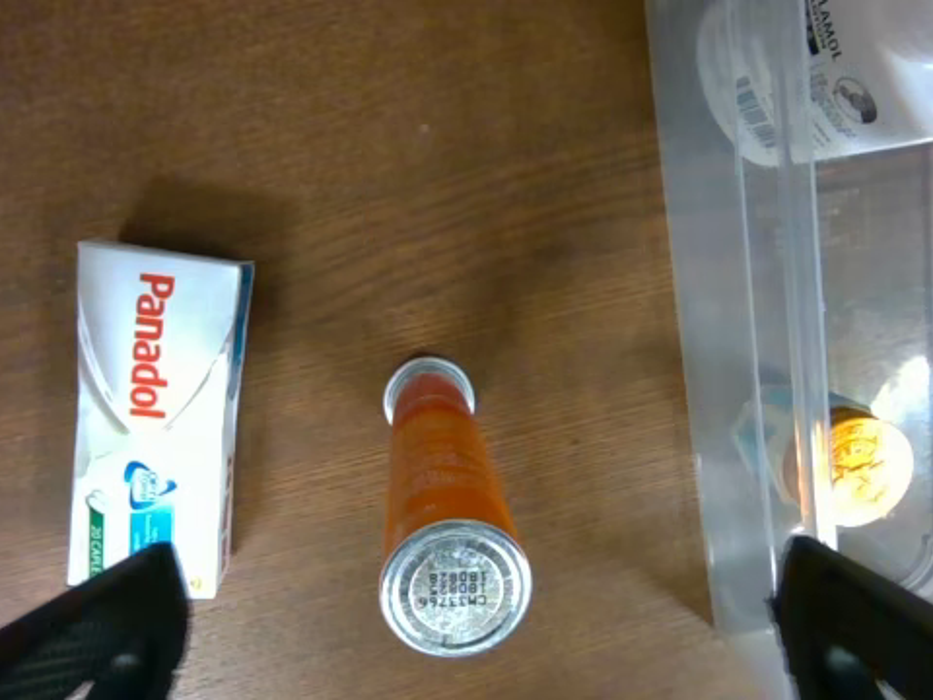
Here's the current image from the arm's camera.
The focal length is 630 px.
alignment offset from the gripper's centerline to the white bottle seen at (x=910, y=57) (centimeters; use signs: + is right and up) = (9.8, 7.0)
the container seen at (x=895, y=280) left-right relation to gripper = right
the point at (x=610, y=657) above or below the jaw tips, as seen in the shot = below
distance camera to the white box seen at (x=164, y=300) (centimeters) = 20.5
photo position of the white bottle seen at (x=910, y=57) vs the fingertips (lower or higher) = higher
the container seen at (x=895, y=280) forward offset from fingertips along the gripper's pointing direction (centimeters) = 17.6
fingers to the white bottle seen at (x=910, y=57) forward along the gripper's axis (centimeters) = 8.8
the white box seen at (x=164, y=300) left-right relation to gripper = left
